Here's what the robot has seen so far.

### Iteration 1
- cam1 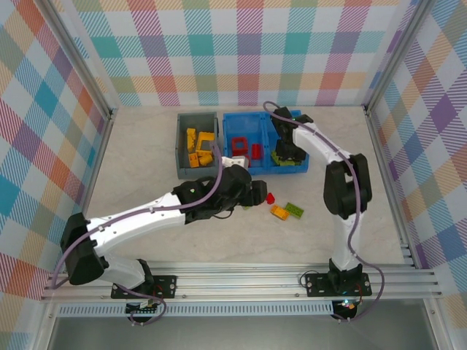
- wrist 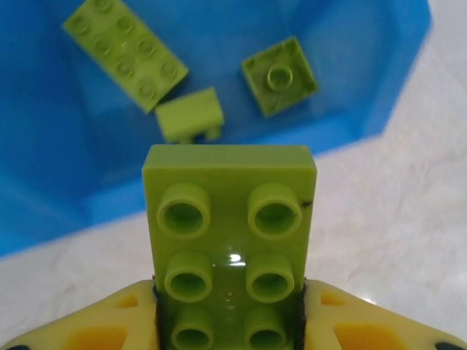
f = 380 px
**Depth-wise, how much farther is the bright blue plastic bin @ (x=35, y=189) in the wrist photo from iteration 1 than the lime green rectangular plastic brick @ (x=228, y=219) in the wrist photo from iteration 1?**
Around 2.2 inches, I think.


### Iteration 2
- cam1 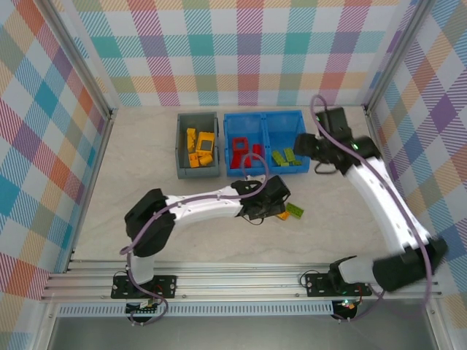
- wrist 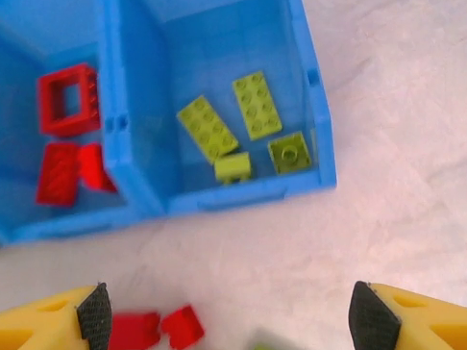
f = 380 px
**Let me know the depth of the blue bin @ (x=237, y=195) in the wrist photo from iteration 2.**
Roughly 12.1 inches.

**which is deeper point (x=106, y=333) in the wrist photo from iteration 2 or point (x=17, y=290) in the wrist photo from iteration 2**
Farther: point (x=17, y=290) in the wrist photo from iteration 2

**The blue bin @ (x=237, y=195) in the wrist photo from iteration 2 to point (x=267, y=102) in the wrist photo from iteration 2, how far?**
Close to 4.1 inches.

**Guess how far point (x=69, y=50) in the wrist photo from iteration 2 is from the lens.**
That's 16.7 inches.

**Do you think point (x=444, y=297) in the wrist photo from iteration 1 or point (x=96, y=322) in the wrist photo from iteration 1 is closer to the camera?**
That's point (x=96, y=322) in the wrist photo from iteration 1.

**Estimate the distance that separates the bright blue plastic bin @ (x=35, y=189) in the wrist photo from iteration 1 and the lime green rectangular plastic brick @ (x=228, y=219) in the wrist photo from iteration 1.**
approx 3.5 inches

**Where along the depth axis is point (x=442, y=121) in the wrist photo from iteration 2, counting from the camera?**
Approximately 13.4 inches.

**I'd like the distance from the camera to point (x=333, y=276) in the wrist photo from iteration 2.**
I'd estimate 13.2 inches.

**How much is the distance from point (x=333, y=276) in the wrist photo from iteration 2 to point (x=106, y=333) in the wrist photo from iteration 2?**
Close to 10.8 inches.

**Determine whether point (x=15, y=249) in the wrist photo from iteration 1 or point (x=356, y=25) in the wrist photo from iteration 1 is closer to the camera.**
Point (x=356, y=25) in the wrist photo from iteration 1, it seems.

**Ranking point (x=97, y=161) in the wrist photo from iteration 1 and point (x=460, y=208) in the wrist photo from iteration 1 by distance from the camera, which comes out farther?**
Point (x=460, y=208) in the wrist photo from iteration 1 lies farther out.

